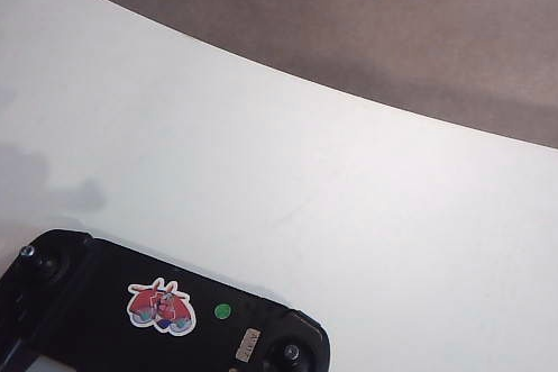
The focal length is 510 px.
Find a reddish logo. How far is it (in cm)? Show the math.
Location: (157, 305)
Edge pixels: (127, 306), (192, 306)
Size in the image = 192 - 127 = 65 px
Real size ≈ 4.1 cm
Depth = focal length * real size / size in the image = 510 * 4.1 / 65 = 32.2 cm
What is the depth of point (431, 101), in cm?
135.5
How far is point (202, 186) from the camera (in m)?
0.397
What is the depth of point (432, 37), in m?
1.451
